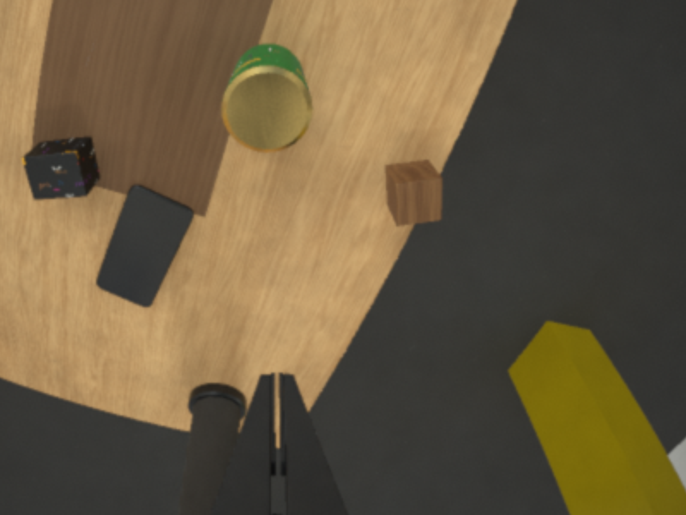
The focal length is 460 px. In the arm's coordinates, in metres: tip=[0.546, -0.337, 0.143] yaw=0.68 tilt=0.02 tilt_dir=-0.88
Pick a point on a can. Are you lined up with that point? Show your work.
Can: at (268, 100)
Spot straight below the gripper: (274, 120)
Offset right in the image ~ -0.004 m
Offset up in the image ~ 0.015 m
Image right, in the arm's axes = (cos(yaw), sin(yaw)) = (cos(0.68), sin(0.68)) = (0.778, 0.629)
Image up, in the arm's axes = (-sin(yaw), cos(yaw)) = (-0.629, 0.778)
Move = offset right * image right + offset up * image up = -0.004 * (0.778, 0.629) + 0.015 * (-0.629, 0.778) = (-0.013, 0.009) m
New position = tip + move = (0.546, -0.337) + (-0.013, 0.009) = (0.533, -0.328) m
Length of the move = sqrt((-0.013)**2 + 0.009**2) = 0.016 m
Lined up (within 0.02 m)? 0.016 < 0.02, so yes
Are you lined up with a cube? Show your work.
Cube: at (414, 193)
Spot straight below the gripper: (274, 120)
Offset right in the image ~ 0.137 m
Offset up in the image ~ -0.096 m
Image right, in the arm's axes = (cos(yaw), sin(yaw)) = (cos(0.68), sin(0.68)) = (0.778, 0.629)
Image up, in the arm's axes = (-sin(yaw), cos(yaw)) = (-0.629, 0.778)
Move = offset right * image right + offset up * image up = 0.137 * (0.778, 0.629) + (-0.096) * (-0.629, 0.778) = (0.167, 0.011) m
New position = tip + move = (0.546, -0.337) + (0.167, 0.011) = (0.713, -0.326) m
Length of the move = sqrt(0.167**2 + 0.011**2) = 0.167 m
Lined up (within 0.02 m)? 0.167 >= 0.02, so no
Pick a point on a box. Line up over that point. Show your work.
Box: at (62, 169)
Spot straight below the gripper: (274, 120)
Offset right in the image ~ -0.213 m
Offset up in the image ~ -0.066 m
Image right, in the arm's axes = (cos(yaw), sin(yaw)) = (cos(0.68), sin(0.68)) = (0.778, 0.629)
Image up, in the arm's axes = (-sin(yaw), cos(yaw)) = (-0.629, 0.778)
Move = offset right * image right + offset up * image up = -0.213 * (0.778, 0.629) + (-0.066) * (-0.629, 0.778) = (-0.124, -0.185) m
New position = tip + move = (0.546, -0.337) + (-0.124, -0.185) = (0.422, -0.522) m
Length of the move = sqrt((-0.124)**2 + (-0.185)**2) = 0.223 m
Already lined up (within 0.02 m)? 0.223 >= 0.02, so no
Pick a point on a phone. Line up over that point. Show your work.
Phone: at (143, 246)
Spot straight below the gripper: (274, 120)
Offset right in the image ~ -0.153 m
Offset up in the image ~ -0.183 m
Image right, in the arm's axes = (cos(yaw), sin(yaw)) = (cos(0.68), sin(0.68)) = (0.778, 0.629)
Image up, in the arm's axes = (-sin(yaw), cos(yaw)) = (-0.629, 0.778)
Move = offset right * image right + offset up * image up = -0.153 * (0.778, 0.629) + (-0.183) * (-0.629, 0.778) = (-0.004, -0.239) m
New position = tip + move = (0.546, -0.337) + (-0.004, -0.239) = (0.542, -0.576) m
Length of the move = sqrt((-0.004)**2 + (-0.239)**2) = 0.239 m
Already lined up (within 0.02 m)? 0.239 >= 0.02, so no
